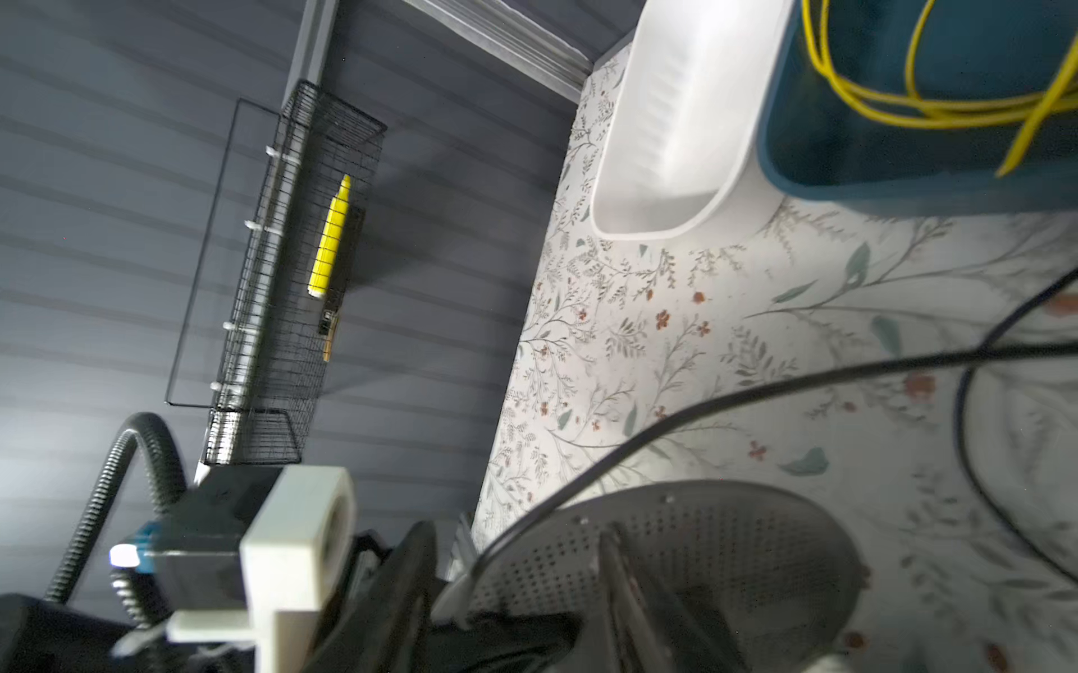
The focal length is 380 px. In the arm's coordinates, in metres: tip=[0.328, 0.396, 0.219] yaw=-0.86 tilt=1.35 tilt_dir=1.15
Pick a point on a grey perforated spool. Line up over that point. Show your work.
Grey perforated spool: pixel (743, 545)
Going straight down, the gripper lands at: (799, 563)
Gap right in the image ≈ -0.005 m
Gap up in the image ≈ 0.005 m
Image right, in the arm's axes = (cos(yaw), sin(yaw)) = (cos(-0.86), sin(-0.86)) = (0.652, -0.758)
Image up, in the arm's axes = (-sin(yaw), cos(yaw)) = (0.758, 0.652)
Move = gap right × image right + gap up × image up = -0.005 × (0.652, -0.758) + 0.005 × (0.758, 0.652) = (0.001, 0.007) m
Goal = tip + move = (0.328, 0.396) + (0.001, 0.007) = (0.329, 0.403) m
Distance to move = √(0.001² + 0.007²) = 0.007 m
Lined up already (within 0.02 m)? 0.007 < 0.02, so yes
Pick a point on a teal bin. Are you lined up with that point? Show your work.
Teal bin: pixel (866, 155)
Going straight down, the gripper lands at: (799, 563)
Gap right in the image ≈ 0.080 m
Gap up in the image ≈ 0.187 m
Image right, in the arm's axes = (cos(yaw), sin(yaw)) = (cos(-0.86), sin(-0.86)) = (0.652, -0.758)
Image up, in the arm's axes = (-sin(yaw), cos(yaw)) = (0.758, 0.652)
Move = gap right × image right + gap up × image up = 0.080 × (0.652, -0.758) + 0.187 × (0.758, 0.652) = (0.194, 0.061) m
Goal = tip + move = (0.328, 0.396) + (0.194, 0.061) = (0.522, 0.457) m
Distance to move = √(0.194² + 0.061²) = 0.203 m
Lined up (within 0.02 m)? 0.203 ≥ 0.02, so no
